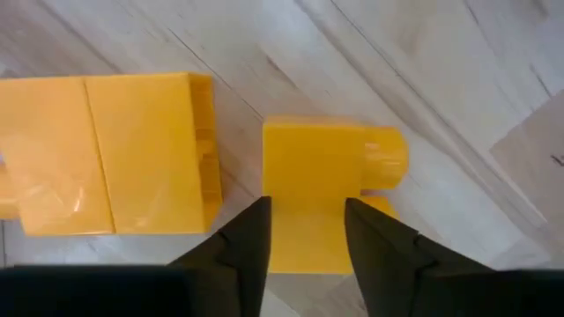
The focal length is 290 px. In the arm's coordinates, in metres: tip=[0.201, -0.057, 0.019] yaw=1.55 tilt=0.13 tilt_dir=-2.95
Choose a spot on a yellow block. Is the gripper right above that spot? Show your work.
Yellow block: pixel (322, 190)
Going straight down, the gripper lands at: (309, 206)
Gap right in the picture ≈ 0.004 m
Gap up in the picture ≈ 0.007 m
Picture right, in the arm's axes = (cos(yaw), sin(yaw)) = (cos(1.55), sin(1.55)) = (0.021, 1.000)
Picture up, in the arm's axes = (-sin(yaw), cos(yaw)) = (-1.000, 0.021)
Move = gap right × picture right + gap up × picture up = 0.004 × (0.021, 1.000) + 0.007 × (-1.000, 0.021) = (-0.007, 0.004) m
Goal = tip + move = (0.201, -0.057) + (-0.007, 0.004) = (0.194, -0.053) m
Distance to move = √((-0.007)² + 0.004²) = 0.008 m
Lined up (within 0.02 m)? 0.008 < 0.02, so yes
